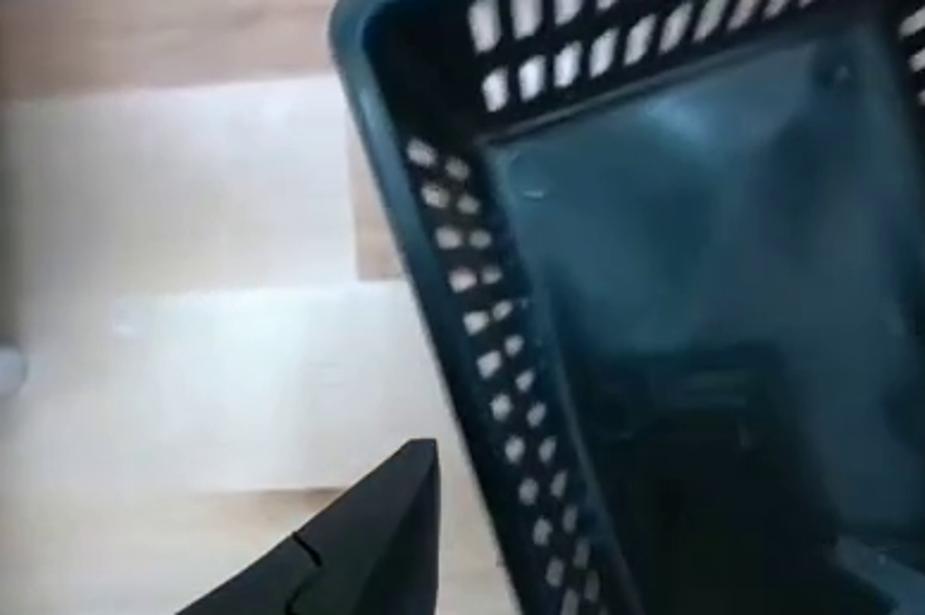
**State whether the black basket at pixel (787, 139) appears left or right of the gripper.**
To bring the tool in line with the black basket at pixel (787, 139), nudge it right.

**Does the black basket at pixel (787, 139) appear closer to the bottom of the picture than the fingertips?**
No.

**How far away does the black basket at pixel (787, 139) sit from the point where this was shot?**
The black basket at pixel (787, 139) lies at roughly 15.7 cm from the camera.

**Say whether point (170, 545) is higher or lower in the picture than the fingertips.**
Point (170, 545) is lower in the picture.

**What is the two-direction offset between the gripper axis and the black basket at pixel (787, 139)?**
In the tool frame, pointing the fingers straight at the black basket at pixel (787, 139) calls for a shift of 5.5 cm right and 4.0 cm up.

